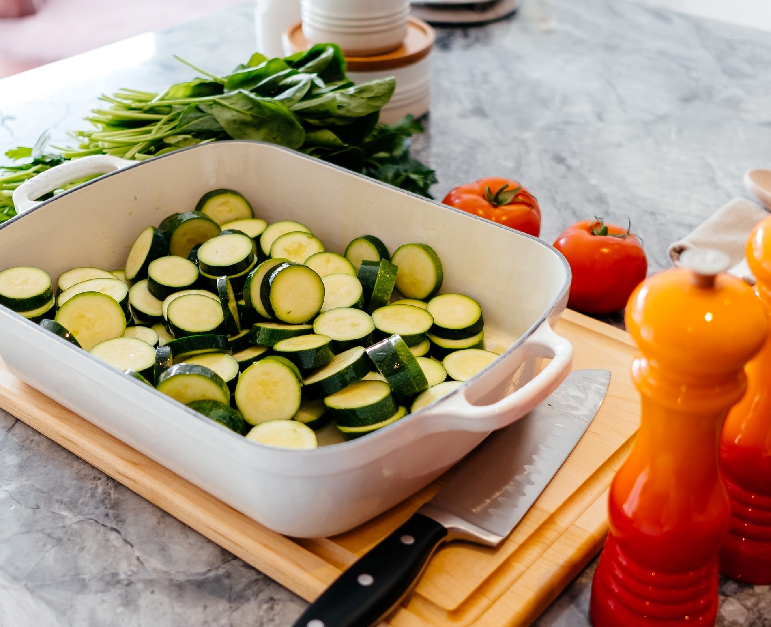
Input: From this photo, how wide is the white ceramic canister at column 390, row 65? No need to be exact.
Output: 10 cm
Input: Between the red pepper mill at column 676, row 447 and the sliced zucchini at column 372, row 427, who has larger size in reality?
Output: The red pepper mill
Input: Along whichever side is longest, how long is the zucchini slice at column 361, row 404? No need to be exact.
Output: 4 cm
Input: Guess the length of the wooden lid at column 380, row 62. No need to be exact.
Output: 13 cm
